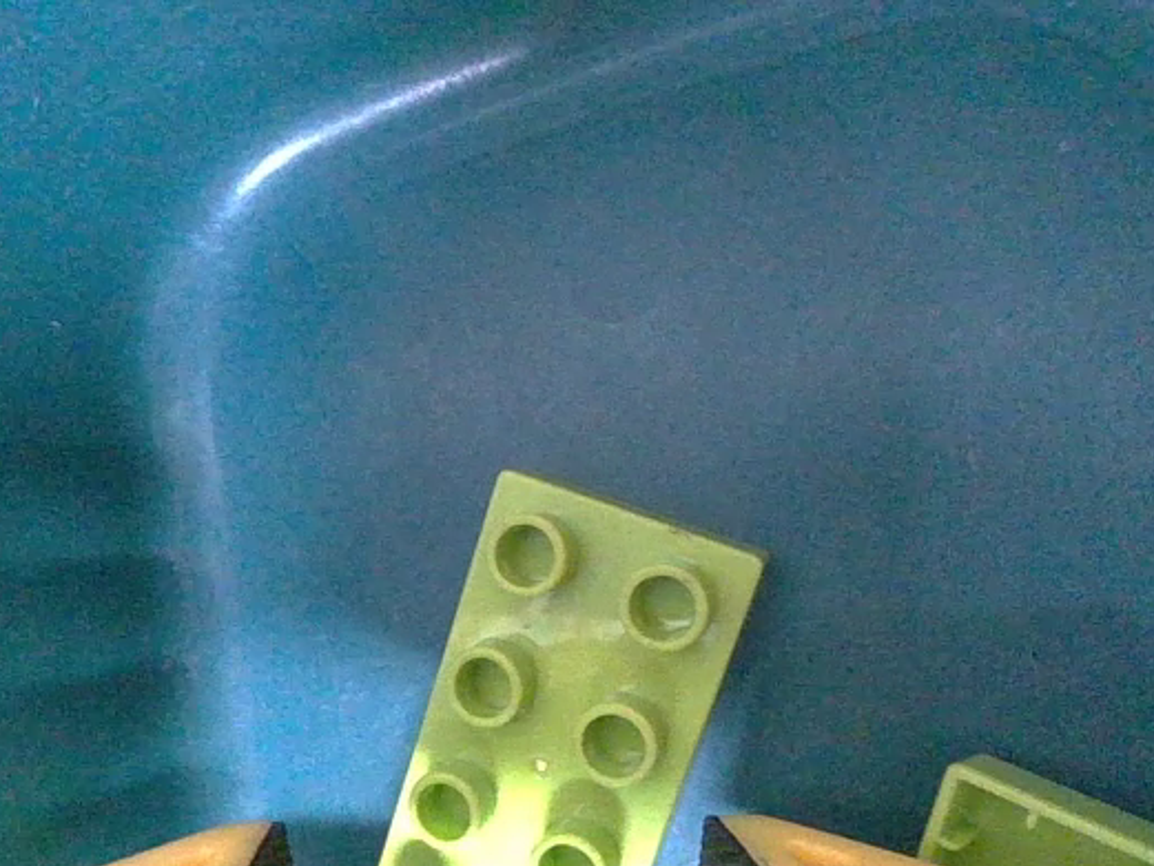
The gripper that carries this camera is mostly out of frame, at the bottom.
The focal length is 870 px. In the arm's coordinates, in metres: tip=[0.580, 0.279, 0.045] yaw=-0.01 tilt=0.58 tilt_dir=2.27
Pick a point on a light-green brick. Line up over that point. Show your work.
Light-green brick: pixel (572, 776)
Going straight down, the gripper lands at: (529, 830)
Gap right in the image ~ 0.005 m
Gap up in the image ~ 0.007 m
Image right, in the arm's axes = (cos(yaw), sin(yaw)) = (cos(-0.01), sin(-0.01)) = (1.000, -0.010)
Image up, in the arm's axes = (-sin(yaw), cos(yaw)) = (0.010, 1.000)
Move = gap right * image right + gap up * image up = 0.005 * (1.000, -0.010) + 0.007 * (0.010, 1.000) = (0.005, 0.007) m
New position = tip + move = (0.580, 0.279) + (0.005, 0.007) = (0.585, 0.286) m
Distance to move = sqrt(0.005**2 + 0.007**2) = 0.009 m
Lined up to begin with (within 0.02 m)? 0.009 < 0.02, so yes
